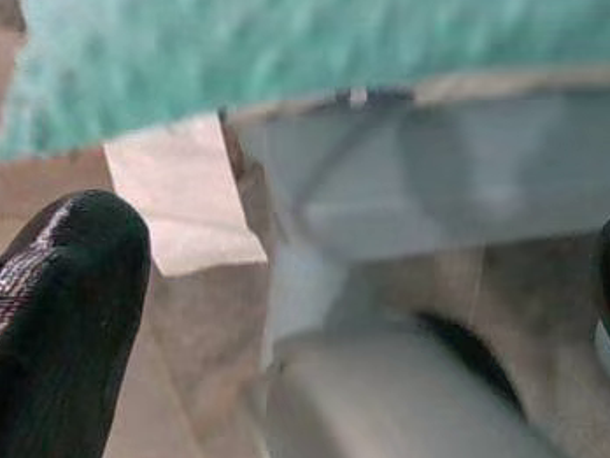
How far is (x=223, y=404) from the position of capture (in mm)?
569

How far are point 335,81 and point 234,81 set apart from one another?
0.125 feet

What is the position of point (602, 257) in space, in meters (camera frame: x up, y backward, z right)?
(-0.004, -0.101, 0.043)

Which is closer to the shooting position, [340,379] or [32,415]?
[32,415]

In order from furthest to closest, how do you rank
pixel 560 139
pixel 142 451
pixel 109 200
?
pixel 142 451 > pixel 560 139 > pixel 109 200

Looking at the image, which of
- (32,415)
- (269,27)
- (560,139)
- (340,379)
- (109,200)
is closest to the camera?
(32,415)

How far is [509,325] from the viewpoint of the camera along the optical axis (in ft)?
1.966

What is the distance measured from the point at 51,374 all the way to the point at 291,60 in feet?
0.667

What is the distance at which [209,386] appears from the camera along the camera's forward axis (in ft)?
1.892

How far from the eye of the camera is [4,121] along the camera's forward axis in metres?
0.269

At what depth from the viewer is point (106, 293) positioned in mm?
86

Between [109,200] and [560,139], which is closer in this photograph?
[109,200]

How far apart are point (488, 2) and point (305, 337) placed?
14.0 cm

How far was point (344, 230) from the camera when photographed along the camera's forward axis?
11.92 inches

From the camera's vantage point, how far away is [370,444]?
19.6 centimetres

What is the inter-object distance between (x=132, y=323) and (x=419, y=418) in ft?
0.395

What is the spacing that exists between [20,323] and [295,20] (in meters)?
0.204

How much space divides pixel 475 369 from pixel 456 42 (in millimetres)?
120

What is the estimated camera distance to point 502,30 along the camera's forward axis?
10.26 inches

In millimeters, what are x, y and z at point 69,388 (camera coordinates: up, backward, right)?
(-16, -75, -24)

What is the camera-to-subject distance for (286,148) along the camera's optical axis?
286mm

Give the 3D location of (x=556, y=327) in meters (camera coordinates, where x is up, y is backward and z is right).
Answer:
(-0.082, -0.597, 0.213)
